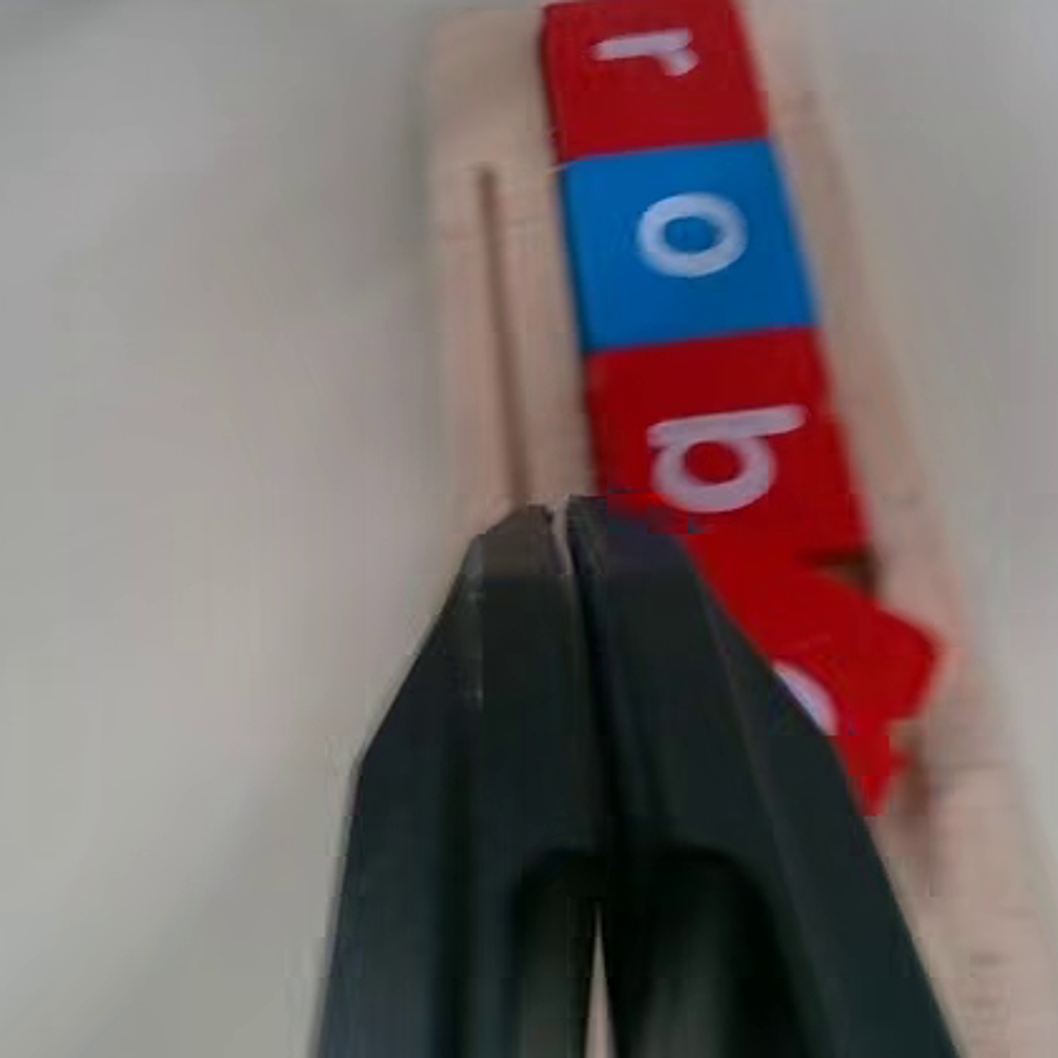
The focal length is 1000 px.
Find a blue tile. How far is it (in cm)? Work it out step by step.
Position in the image: (686, 245)
Edge pixels: (572, 257), (795, 230)
Apparent size = √((795 - 572)² + (257 - 230)²) = 225 px
Physical size ≈ 2.9 cm
Depth = focal length · physical size / apparent size = 1000 · 2.9 / 225 = 12.9 cm
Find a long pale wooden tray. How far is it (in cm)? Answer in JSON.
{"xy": [955, 830], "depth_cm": 10.7}
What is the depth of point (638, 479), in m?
0.12
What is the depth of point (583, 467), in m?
0.12
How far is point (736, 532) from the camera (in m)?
0.11
